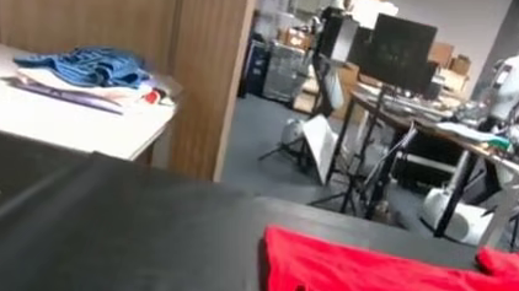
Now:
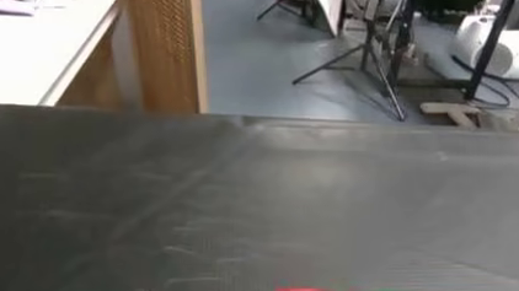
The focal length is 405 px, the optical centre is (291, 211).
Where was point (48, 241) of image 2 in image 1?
[142, 219]
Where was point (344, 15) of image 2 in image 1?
[333, 170]
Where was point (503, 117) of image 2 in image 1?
hidden
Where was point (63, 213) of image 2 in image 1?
[149, 210]
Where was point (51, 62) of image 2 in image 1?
[132, 142]
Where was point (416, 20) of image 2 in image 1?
[392, 185]
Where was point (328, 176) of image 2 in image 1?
[301, 228]
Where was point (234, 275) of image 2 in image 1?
[241, 255]
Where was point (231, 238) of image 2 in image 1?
[241, 241]
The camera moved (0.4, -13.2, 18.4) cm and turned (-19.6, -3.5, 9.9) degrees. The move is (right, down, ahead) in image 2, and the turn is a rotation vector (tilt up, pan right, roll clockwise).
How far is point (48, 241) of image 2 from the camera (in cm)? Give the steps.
Match in image 1: (142, 219)
Lens distortion: small
With the camera's turn undone = (142, 219) rotated by (19.6, 3.5, -9.9) degrees = (155, 103)
Parallax in y = 103 - 241 = -138 px
Pixels from centre = 103 - 211 = -108 px
Depth = (focal length × move down - pixels from centre × move ahead) / parallax = (405 × (-13.2) - (-108) × 18.4) / (-138) = (-5346 - (-1987.2)) / (-138) = -3358.8 / (-138) = 24.3 cm
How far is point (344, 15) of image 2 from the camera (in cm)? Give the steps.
Match in image 1: (333, 170)
Lens distortion: small
With the camera's turn undone = (333, 170) rotated by (19.6, 3.5, -9.9) degrees = (343, 8)
Parallax in y = 8 - 15 = -7 px, too small to triangulate
Depth by eye ≈ 290.0 cm
